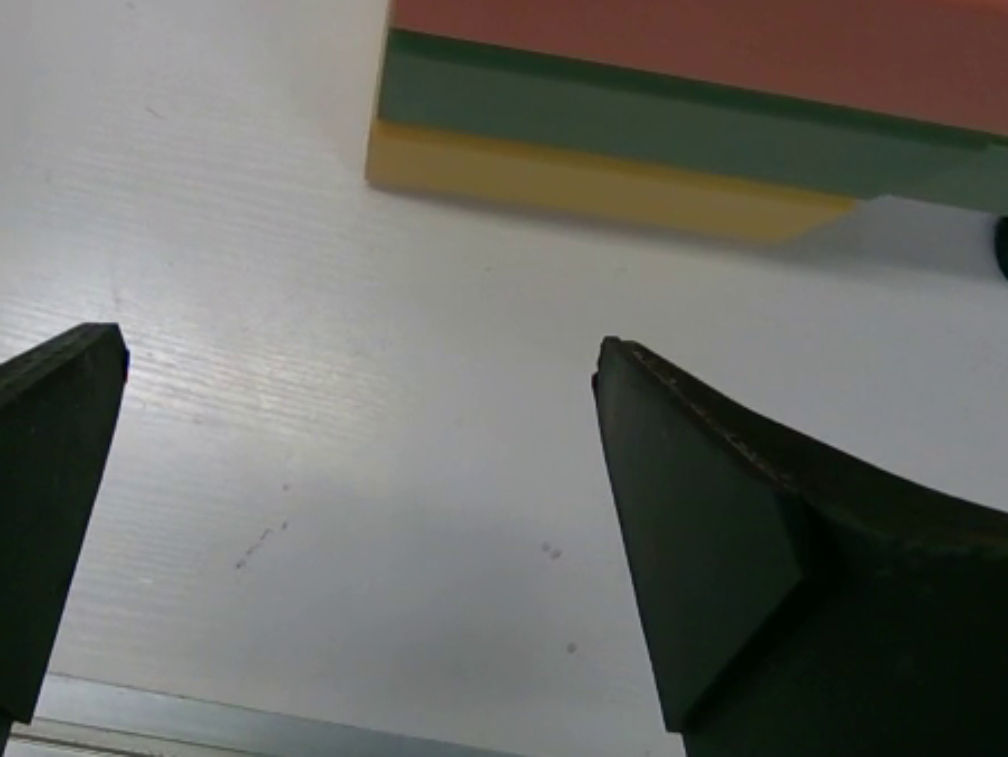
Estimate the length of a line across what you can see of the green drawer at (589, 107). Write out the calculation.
Actual span ≈ 19.0 cm
Edge pixels: (384, 74), (950, 166)
Span in the image = √((950 − 384)² + (166 − 74)²) = 573 px
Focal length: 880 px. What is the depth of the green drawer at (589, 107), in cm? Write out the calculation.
Distance = focal length × actual span / span in the image = 880 × 19.0 / 573 = 29.2 cm
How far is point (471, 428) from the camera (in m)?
0.388
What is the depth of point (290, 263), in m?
0.398
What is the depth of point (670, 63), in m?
0.251
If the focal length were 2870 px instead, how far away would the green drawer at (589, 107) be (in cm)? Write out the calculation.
Distance = focal length × actual span / span in the image = 2870 × 19.0 / 573 = 95.2 cm
